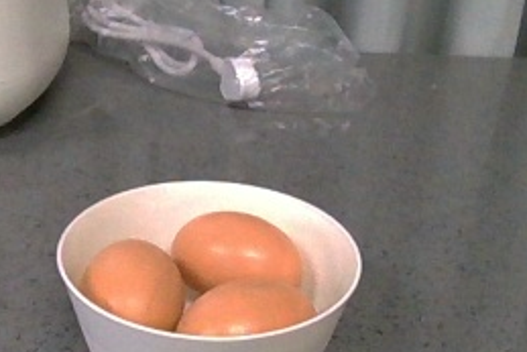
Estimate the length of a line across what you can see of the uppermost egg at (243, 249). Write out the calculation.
Actual size: about 5.3 cm
Opposite edges: (171, 252), (295, 247)
Apparent size = sqrt((295 - 171)^2 + (252 - 247)^2) = 124 px
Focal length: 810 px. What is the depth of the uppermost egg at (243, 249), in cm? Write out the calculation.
Depth = focal length * actual size / apparent size = 810 * 5.3 / 124 = 34.6 cm
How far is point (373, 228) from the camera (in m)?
0.439
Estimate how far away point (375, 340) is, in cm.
35.1
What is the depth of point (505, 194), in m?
0.475
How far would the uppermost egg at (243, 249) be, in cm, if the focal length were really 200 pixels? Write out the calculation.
Depth = focal length * actual size / apparent size = 200 * 5.3 / 124 = 8.5 cm
